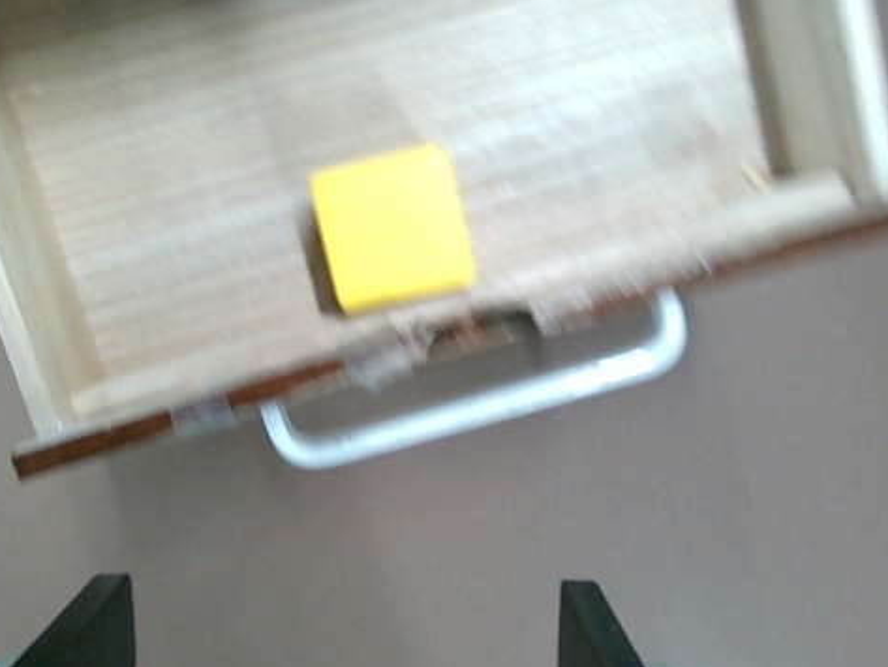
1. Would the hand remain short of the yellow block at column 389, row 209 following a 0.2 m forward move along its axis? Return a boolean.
false
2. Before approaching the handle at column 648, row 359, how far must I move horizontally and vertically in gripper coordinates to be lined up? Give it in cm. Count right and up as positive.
(11.0, 3.5)
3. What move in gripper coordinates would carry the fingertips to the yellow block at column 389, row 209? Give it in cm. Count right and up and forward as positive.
(0.8, 9.2, 10.8)
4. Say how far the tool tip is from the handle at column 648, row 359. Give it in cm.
17.2
